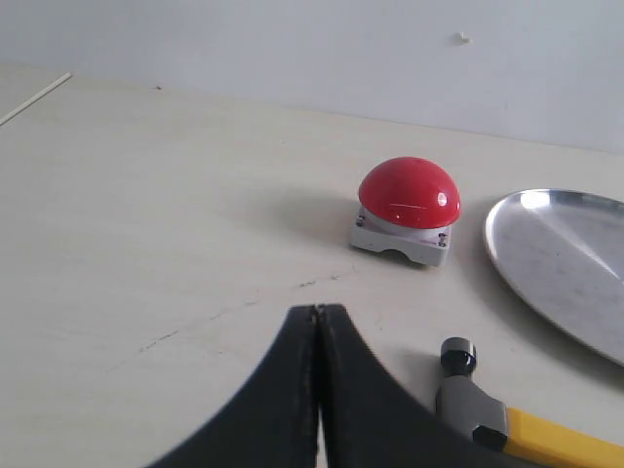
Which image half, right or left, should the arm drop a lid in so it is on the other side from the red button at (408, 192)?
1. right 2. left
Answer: 2
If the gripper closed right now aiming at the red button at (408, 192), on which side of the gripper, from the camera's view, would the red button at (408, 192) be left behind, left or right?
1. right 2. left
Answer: 1
